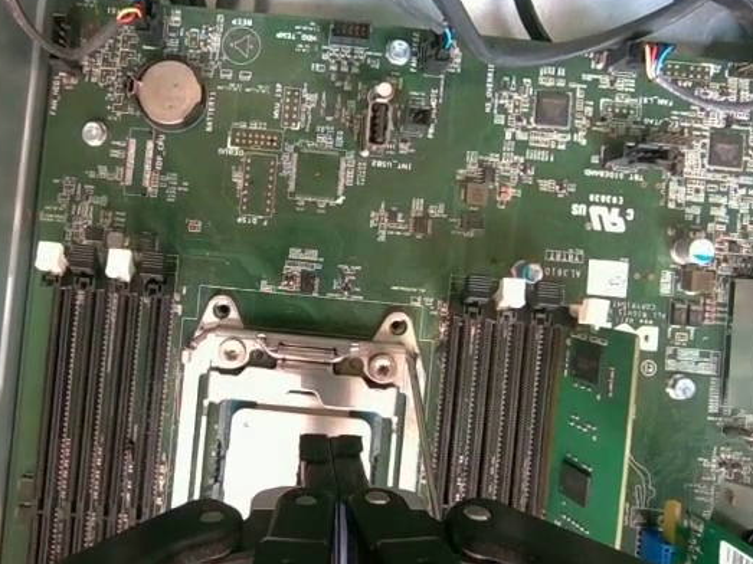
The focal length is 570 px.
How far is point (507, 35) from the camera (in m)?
0.20
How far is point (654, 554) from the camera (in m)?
0.17
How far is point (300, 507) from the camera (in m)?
0.11
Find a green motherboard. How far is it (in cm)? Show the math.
Position in the image: (331, 174)
Opposite edges: (29, 292), (732, 292)
Span in pixels = 732 - 29 = 703 px
Real span: about 22.5 cm
Distance = focal length * real span / span in pixels = 570 * 22.5 / 703 = 18.2 cm
